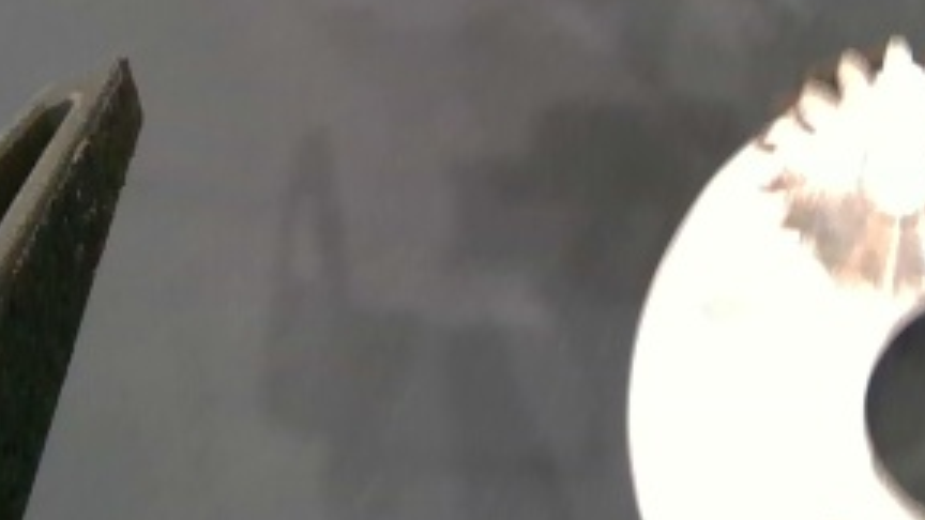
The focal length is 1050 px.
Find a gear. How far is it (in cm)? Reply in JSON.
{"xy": [875, 203], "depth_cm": 19.7}
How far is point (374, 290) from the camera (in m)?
0.21
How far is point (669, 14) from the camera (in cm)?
20.8
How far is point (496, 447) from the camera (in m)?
0.21
